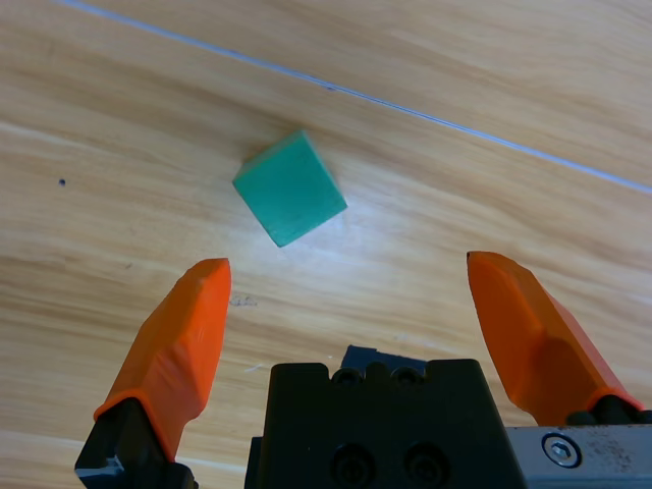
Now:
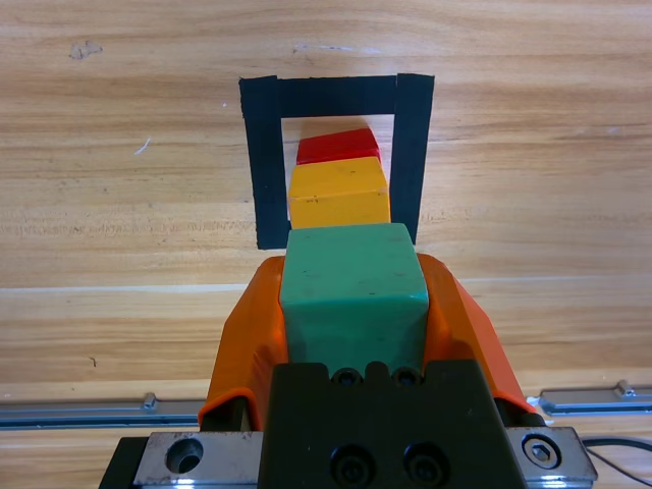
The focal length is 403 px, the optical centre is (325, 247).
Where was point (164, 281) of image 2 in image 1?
[217, 459]
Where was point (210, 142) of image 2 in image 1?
hidden
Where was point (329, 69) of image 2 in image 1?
[414, 354]
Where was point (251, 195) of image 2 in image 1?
hidden
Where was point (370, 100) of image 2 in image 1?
hidden
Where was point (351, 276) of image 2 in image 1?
out of view
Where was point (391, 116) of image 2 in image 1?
hidden
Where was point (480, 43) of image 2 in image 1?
hidden
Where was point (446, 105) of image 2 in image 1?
hidden
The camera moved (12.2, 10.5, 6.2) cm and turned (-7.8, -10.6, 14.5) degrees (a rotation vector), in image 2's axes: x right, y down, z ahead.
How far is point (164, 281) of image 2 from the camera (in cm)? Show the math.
Same point in image 1: (217, 459)
Lens distortion: small
Without the rotation = (217, 459) rotated by (7.8, 10.6, -14.5) degrees = (342, 400)
Shift in x = 342 - 164 = 178 px
Pixels from centre = 342 - 325 = 17 px
Depth = (focal length * move right - pixels from centre * move ahead) / shift = (403 * 12.2 - 17 * 6.2) / 178 = (4916.6 - 105.4) / 178 = 4811.2 / 178 = 27.0 cm
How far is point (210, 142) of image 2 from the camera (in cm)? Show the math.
Same point in image 1: hidden, so can't triangulate
Depth by eye ≈ 22.5 cm
